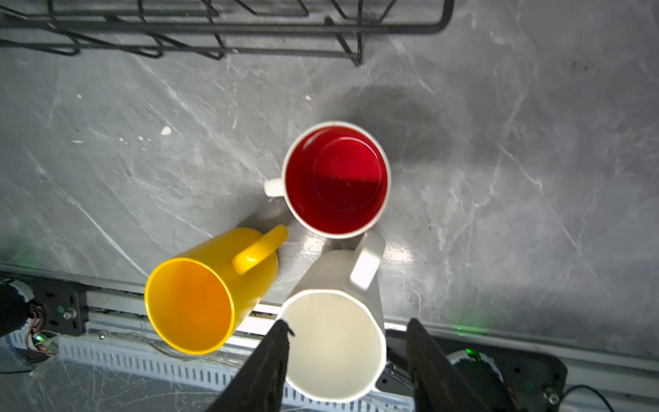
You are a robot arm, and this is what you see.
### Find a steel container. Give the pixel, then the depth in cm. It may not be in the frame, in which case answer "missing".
missing

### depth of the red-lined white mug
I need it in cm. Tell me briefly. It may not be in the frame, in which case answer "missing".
25.0 cm.

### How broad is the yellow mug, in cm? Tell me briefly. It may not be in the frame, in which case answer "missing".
I'd say 7.3 cm.

